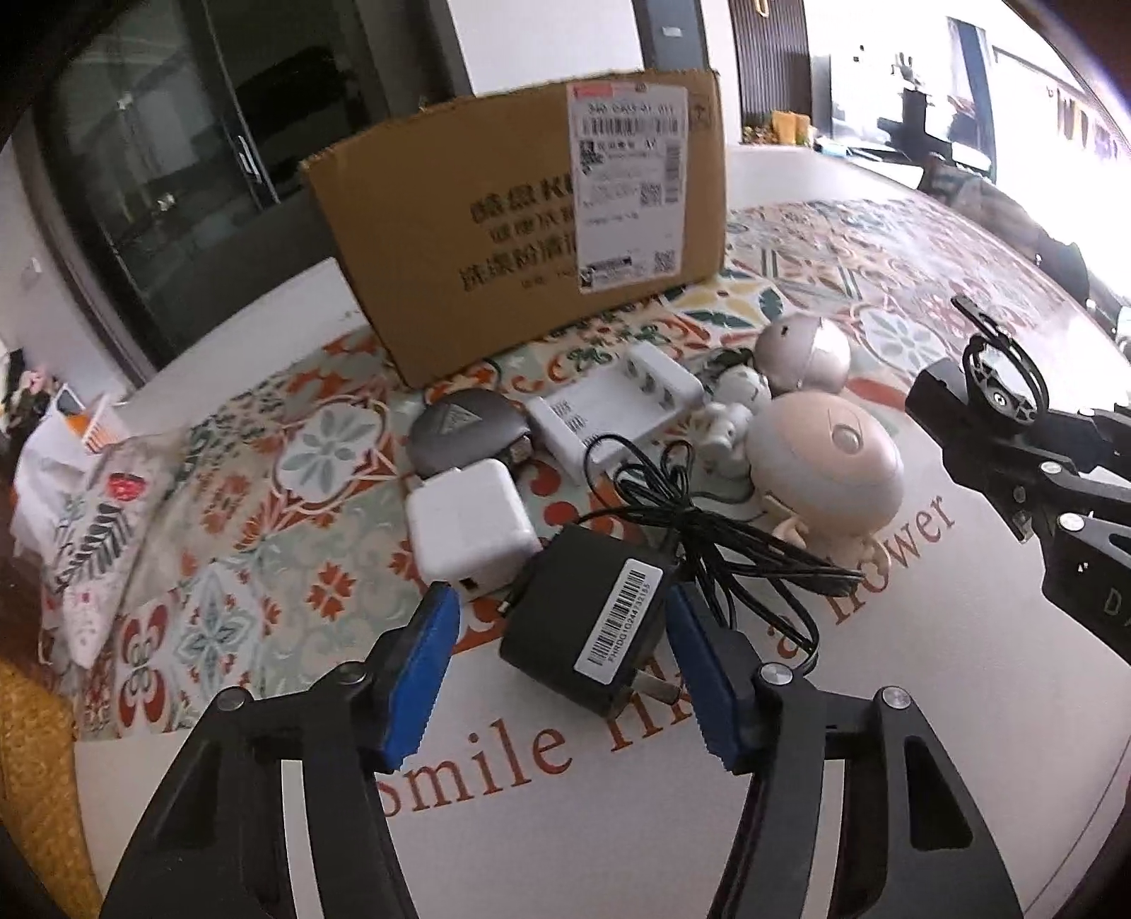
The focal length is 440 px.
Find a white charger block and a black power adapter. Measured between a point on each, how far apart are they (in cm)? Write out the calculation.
White charger block: pixel (473, 534), depth ≈ 15.4 cm
Black power adapter: pixel (587, 601), depth ≈ 12.9 cm
Offset in the image plane ≈ 4.3 cm
Depth offset = 15.4 - 12.9 = 2.5 cm
Straight-line distance = sqrt(offset in the image plane^2 + depth offset^2) = sqrt(4.3^2 + 2.5^2) = 5.0 cm
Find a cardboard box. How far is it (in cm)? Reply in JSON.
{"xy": [449, 208], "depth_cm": 18.0}
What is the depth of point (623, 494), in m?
0.17
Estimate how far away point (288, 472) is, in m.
0.24
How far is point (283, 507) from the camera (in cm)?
22.3
